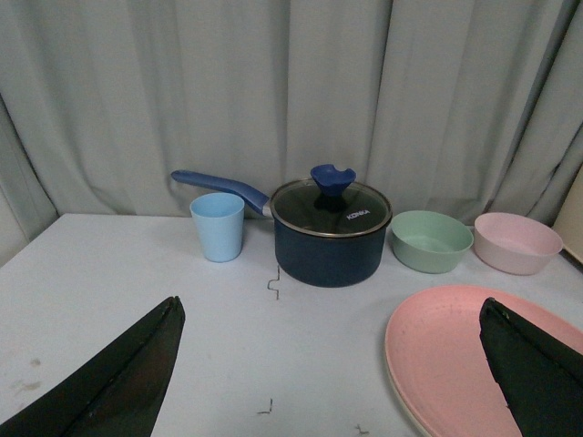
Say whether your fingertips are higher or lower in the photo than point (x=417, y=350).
Higher.
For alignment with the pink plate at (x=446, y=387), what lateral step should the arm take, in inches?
Right by 5.7 in.
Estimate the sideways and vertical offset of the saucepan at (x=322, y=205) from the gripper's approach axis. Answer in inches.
Right by 1.4 in; down by 6.3 in.
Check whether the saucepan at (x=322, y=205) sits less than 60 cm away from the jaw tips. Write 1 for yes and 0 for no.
1
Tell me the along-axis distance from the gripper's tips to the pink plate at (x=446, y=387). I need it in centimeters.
15.2 cm.
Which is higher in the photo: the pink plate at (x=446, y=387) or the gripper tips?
The gripper tips.
